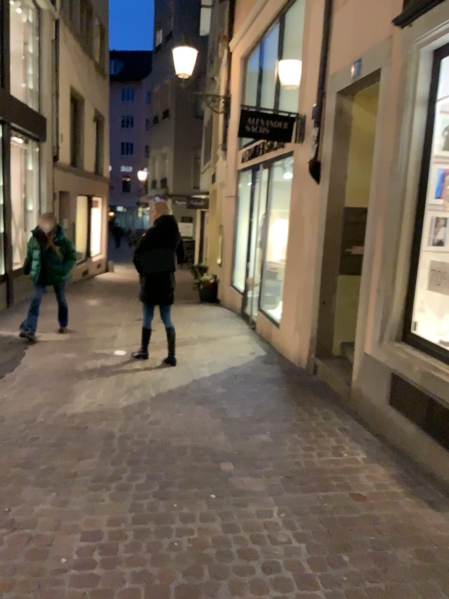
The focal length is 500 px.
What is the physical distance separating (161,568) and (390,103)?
3240mm

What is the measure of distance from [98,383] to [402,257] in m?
2.81

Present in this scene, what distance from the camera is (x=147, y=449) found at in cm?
321

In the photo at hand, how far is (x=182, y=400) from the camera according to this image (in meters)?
4.23

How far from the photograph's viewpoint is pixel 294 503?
260 centimetres

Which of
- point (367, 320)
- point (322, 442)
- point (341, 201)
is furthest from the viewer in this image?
point (341, 201)

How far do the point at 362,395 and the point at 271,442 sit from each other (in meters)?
0.92

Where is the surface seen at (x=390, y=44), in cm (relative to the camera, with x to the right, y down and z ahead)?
(118, -175, 354)

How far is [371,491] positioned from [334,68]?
374cm

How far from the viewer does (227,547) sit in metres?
2.21

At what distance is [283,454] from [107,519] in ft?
4.07

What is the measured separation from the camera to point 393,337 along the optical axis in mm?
3658

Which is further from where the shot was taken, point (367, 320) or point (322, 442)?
point (367, 320)

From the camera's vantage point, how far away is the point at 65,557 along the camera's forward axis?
6.95 feet

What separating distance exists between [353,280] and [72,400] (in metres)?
2.82

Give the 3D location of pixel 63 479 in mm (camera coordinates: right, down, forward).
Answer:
(-886, 1030, 2762)

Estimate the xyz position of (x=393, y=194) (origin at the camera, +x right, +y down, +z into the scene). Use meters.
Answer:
(1.21, -0.70, 3.57)

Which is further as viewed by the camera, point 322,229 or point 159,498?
point 322,229

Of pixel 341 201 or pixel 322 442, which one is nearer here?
pixel 322 442

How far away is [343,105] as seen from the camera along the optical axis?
467 cm

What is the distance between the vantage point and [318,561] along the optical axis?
2.13 metres

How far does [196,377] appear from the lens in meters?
4.93

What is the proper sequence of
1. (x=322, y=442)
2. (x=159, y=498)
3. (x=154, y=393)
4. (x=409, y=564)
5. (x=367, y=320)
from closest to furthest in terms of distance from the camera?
(x=409, y=564) → (x=159, y=498) → (x=322, y=442) → (x=367, y=320) → (x=154, y=393)
